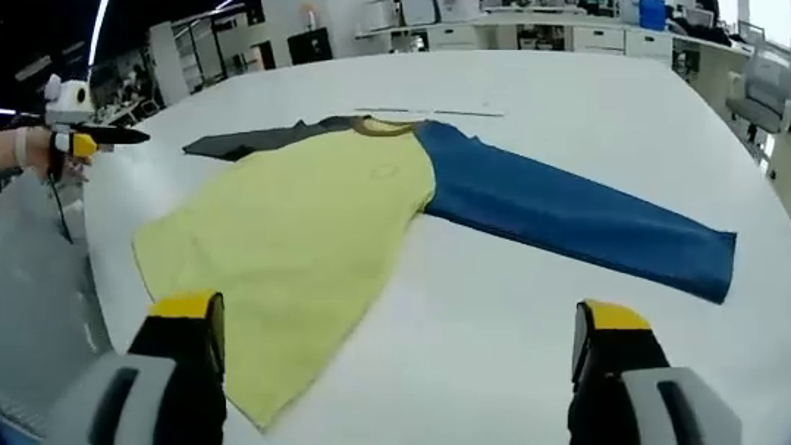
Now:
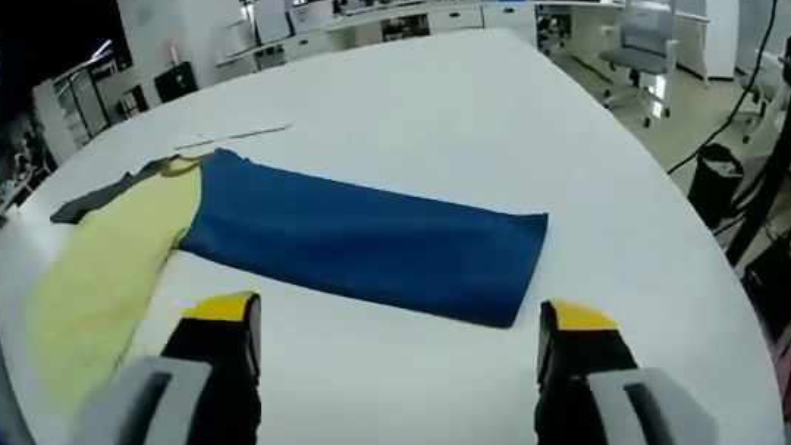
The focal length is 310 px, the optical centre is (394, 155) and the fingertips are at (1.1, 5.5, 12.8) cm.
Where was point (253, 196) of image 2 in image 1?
[495, 172]
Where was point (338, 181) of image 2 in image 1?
[572, 173]
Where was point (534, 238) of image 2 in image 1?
[729, 250]
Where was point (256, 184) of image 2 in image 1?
[491, 162]
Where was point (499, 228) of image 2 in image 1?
[709, 237]
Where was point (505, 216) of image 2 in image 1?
[710, 229]
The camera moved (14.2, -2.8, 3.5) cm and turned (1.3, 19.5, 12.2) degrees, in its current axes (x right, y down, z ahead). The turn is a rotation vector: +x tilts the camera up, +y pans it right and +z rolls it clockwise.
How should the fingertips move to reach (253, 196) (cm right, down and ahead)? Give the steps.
In image 1: (495, 172)
Lens distortion: too large to triangulate
Estimated depth ≈ 30.8 cm
Right of the camera ≈ -15.2 cm
Down from the camera ≈ 4.3 cm
Offset = (right, down, depth) − fingertips = (-15.2, 4.3, 30.8) − (1.1, 5.5, 12.8) = (-16.3, -1.2, 18.0) cm
Would the fingertips close on that exact spot? no
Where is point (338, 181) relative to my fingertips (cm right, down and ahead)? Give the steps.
In image 1: (572, 173)
Lens distortion: too large to triangulate
Estimated depth ≈ 30.5 cm
Right of the camera = (x − centre x) × depth / focal length = (338 − 394) × 30.5 / 310 = -5.5 cm
Down from the camera = (y − centre y) × depth / focal length = (181 − 155) × 30.5 / 310 = 2.6 cm
Offset = (right, down, depth) − fingertips = (-5.5, 2.6, 30.5) − (1.1, 5.5, 12.8) = (-6.6, -2.9, 17.7) cm
Would the fingertips close on that exact spot? no
